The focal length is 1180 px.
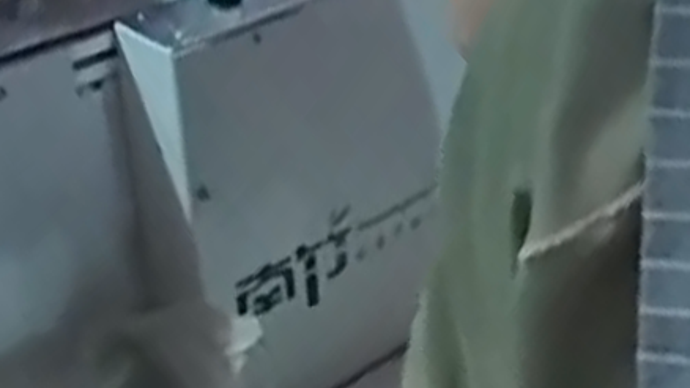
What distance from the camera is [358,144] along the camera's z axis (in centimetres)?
101.8

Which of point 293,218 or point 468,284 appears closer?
point 468,284

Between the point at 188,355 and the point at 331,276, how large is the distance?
0.469ft

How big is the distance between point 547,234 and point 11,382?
2.303 feet

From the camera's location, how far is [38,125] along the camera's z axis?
101.4 cm

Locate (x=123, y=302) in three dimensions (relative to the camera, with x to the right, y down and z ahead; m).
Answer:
(-0.179, 0.088, 0.950)

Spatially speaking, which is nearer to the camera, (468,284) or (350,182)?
(468,284)

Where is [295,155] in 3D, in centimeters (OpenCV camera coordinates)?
(-4.1, -3.2, 96.7)

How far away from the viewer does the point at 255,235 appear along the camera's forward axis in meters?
0.955

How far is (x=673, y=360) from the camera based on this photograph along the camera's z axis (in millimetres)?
238

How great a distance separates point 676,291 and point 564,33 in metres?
0.056

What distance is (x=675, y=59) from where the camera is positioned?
0.233 meters

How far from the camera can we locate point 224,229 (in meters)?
0.924

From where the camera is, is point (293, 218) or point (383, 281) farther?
point (383, 281)

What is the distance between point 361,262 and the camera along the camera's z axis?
106.5 cm

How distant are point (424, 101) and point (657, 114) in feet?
2.739

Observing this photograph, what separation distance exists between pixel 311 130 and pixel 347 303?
0.579 ft

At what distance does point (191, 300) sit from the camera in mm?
998

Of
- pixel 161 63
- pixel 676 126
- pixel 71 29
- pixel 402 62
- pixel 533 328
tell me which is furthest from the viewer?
pixel 402 62

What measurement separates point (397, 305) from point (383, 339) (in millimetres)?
35

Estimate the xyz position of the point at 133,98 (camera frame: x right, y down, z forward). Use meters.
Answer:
(-0.166, -0.075, 0.916)

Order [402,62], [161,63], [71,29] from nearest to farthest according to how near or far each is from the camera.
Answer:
[161,63] → [71,29] → [402,62]

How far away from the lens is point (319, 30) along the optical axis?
3.130 ft
